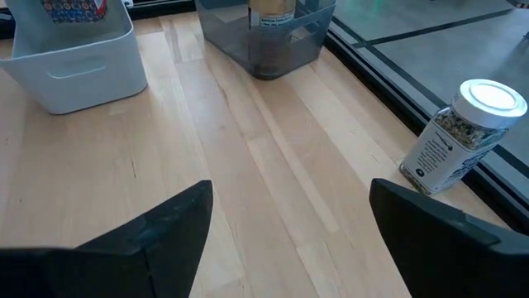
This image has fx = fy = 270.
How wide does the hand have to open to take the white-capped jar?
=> 52 mm
